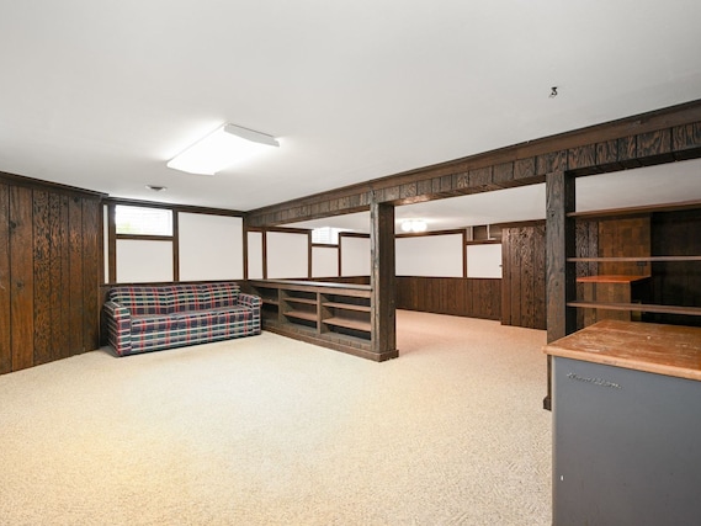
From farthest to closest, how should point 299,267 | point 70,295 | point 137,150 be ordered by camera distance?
point 299,267 > point 70,295 > point 137,150

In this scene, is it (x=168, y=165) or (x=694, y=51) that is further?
(x=168, y=165)

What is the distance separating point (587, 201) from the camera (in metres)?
4.90

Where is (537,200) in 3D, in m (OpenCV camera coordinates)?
(2.41, -0.81, 4.77)

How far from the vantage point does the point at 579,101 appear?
2.12 m

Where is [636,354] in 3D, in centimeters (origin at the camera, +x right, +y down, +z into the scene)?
(116, 37, 151)

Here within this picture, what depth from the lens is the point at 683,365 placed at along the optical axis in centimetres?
135

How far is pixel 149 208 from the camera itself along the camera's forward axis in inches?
212

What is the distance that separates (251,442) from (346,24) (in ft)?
7.68

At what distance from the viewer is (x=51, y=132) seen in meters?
2.46

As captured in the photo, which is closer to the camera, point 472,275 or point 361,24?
point 361,24

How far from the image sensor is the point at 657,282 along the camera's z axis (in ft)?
17.3

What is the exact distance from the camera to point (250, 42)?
1496 mm

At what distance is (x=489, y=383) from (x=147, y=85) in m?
3.49

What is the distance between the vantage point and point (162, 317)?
4.82m

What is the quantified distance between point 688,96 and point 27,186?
560 cm

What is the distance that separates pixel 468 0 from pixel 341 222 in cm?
592

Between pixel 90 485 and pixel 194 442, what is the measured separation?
573 millimetres

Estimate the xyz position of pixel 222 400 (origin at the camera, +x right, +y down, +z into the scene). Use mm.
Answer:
(-1068, 1146, 2985)

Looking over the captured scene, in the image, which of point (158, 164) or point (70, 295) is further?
point (70, 295)

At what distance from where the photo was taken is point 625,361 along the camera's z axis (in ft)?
4.67

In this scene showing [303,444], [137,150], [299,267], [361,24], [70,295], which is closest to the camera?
[361,24]

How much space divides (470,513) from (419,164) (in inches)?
108
